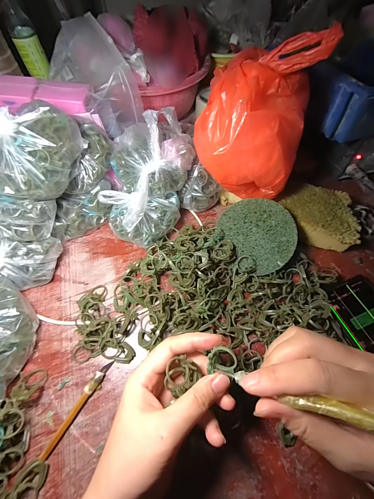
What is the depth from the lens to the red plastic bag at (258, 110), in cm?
28.9
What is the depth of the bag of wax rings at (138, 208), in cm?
33.3
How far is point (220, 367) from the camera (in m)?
0.189
